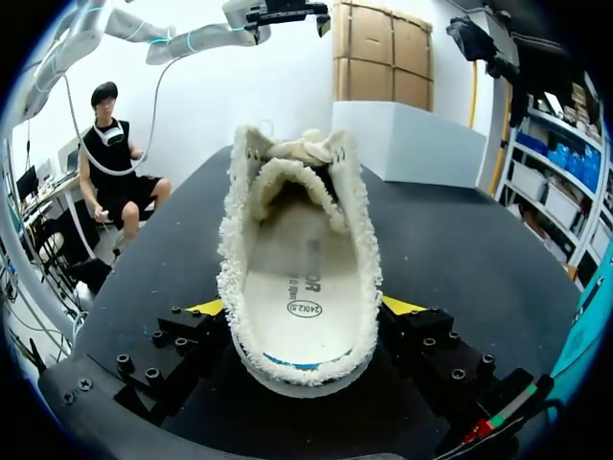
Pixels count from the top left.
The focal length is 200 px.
From the viewpoint, the spot at pixel column 215, row 195 is farther than the spot at pixel column 240, row 218 by approximately 0.168 m.
The segment joining the spot at pixel column 322, row 82 and the shoe at column 296, row 259 has a length of 1.505 m.
Out of the white insole at column 301, row 287 and the spot at pixel column 269, row 344, the one further from the camera is the white insole at column 301, row 287.
Relative to the camera, the spot at pixel column 174, row 175 is deeper than the spot at pixel column 322, row 82 by 0.253 m.
